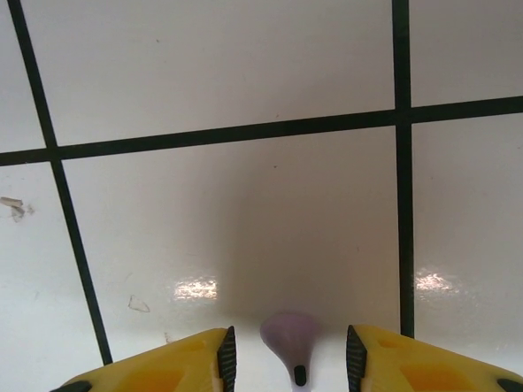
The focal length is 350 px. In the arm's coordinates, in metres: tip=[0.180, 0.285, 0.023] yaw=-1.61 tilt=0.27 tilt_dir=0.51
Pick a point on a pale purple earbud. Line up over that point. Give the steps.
Pale purple earbud: at (289, 334)
Going straight down, the gripper lands at: (296, 320)
Error right in the image ≈ -0.002 m
Error up in the image ≈ -0.004 m
Image right, in the arm's axes = (cos(yaw), sin(yaw)) = (cos(-1.61), sin(-1.61)) = (-0.039, -0.999)
Image up, in the arm's axes = (-sin(yaw), cos(yaw)) = (0.999, -0.039)
Move = error right × image right + error up × image up = -0.002 × (-0.039, -0.999) + (-0.004) × (0.999, -0.039) = (-0.004, 0.002) m
New position = tip + move = (0.180, 0.285) + (-0.004, 0.002) = (0.176, 0.287) m
Length of the move = √((-0.004)² + 0.002²) = 0.004 m
Lined up before moving (within 0.02 m)? 0.004 < 0.02, so yes
